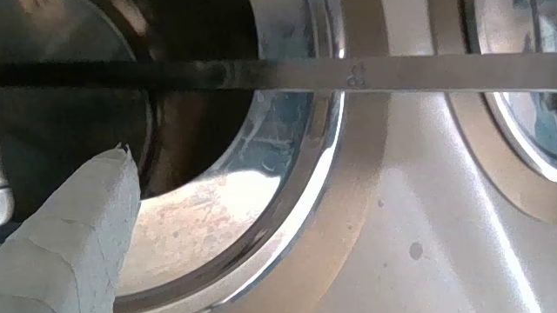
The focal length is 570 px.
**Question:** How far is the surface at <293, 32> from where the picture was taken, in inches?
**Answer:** 11.3

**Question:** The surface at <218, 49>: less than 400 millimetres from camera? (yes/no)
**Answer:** yes

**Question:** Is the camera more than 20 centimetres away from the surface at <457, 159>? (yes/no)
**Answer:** yes

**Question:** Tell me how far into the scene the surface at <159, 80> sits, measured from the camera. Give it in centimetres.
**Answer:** 23.6

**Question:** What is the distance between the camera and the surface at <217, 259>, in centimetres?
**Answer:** 25.0

